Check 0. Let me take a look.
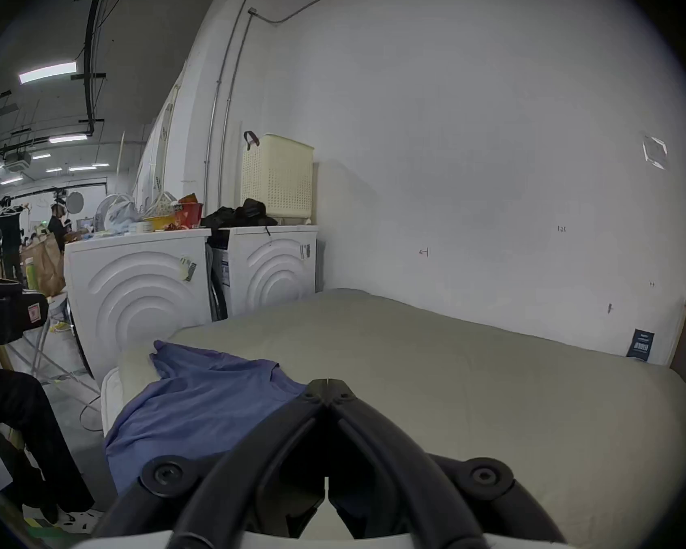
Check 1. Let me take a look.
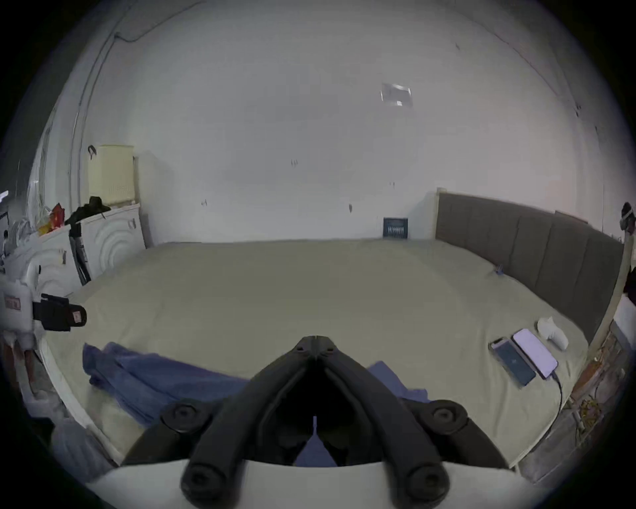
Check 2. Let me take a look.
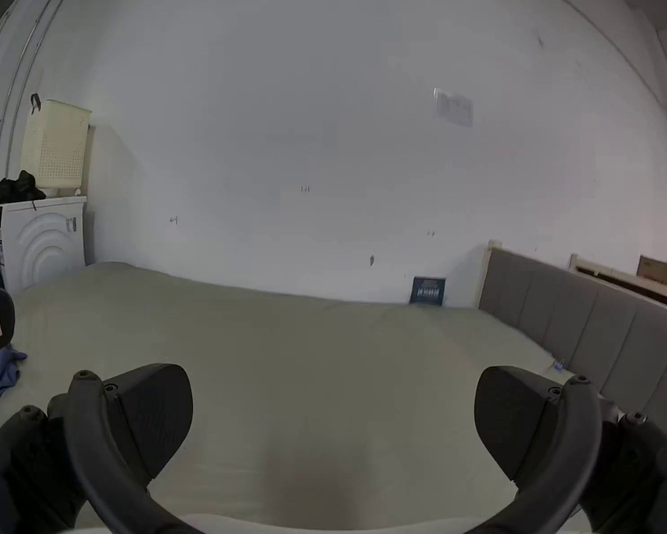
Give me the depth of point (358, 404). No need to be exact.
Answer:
51 centimeters
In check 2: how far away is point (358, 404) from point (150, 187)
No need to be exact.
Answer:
131 centimeters
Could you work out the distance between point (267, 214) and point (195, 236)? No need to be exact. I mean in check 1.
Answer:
58 centimeters
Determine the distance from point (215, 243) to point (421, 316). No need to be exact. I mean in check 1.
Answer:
123 centimeters
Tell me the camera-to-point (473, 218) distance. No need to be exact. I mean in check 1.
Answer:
71 centimeters
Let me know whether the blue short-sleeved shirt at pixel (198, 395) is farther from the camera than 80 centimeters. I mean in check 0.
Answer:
no
